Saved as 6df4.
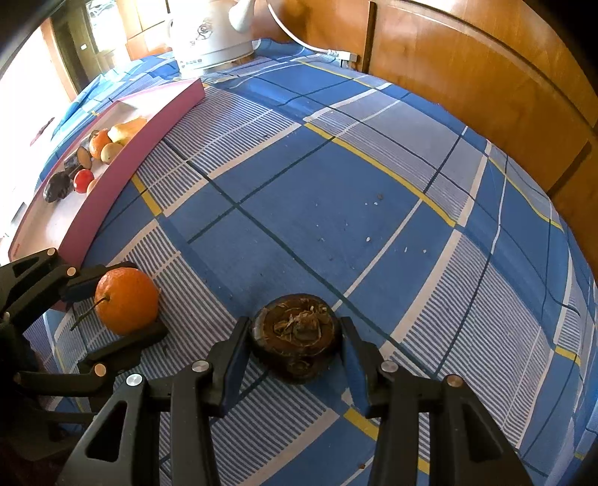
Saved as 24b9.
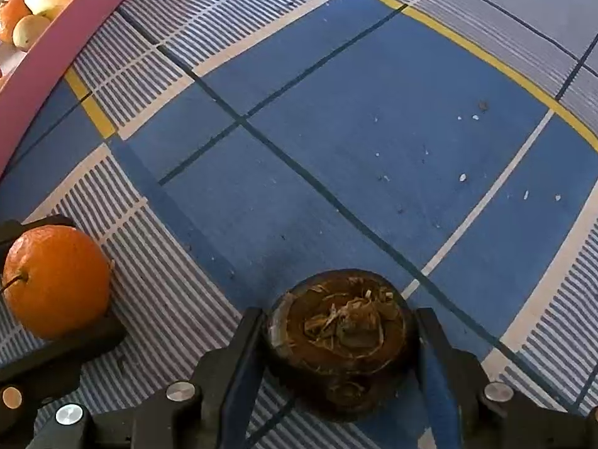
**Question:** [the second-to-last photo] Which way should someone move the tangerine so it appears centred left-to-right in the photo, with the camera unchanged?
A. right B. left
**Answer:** A

